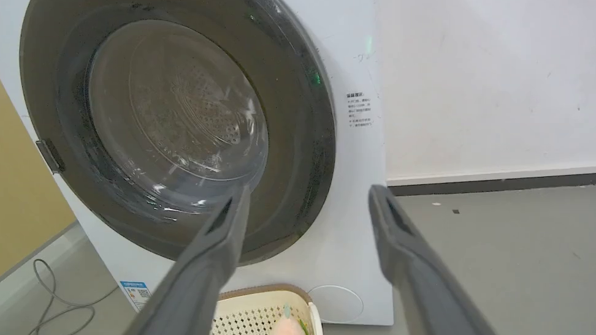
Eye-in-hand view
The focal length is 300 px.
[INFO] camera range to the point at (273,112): 40 centimetres.
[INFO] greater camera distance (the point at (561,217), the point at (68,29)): The point at (561,217).
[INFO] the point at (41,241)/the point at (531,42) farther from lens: The point at (41,241).
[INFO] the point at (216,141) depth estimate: 51 centimetres.
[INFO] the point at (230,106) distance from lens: 48 centimetres.
